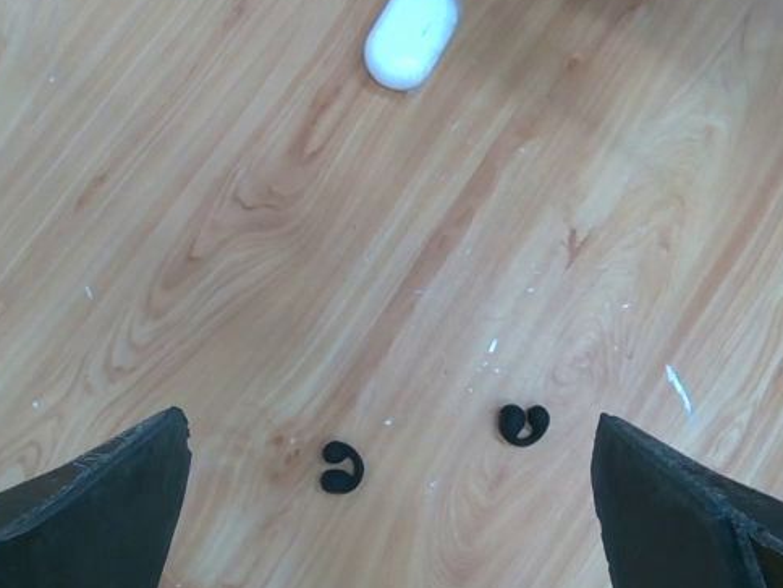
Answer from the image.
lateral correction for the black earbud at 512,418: right
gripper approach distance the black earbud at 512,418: 12.1 centimeters
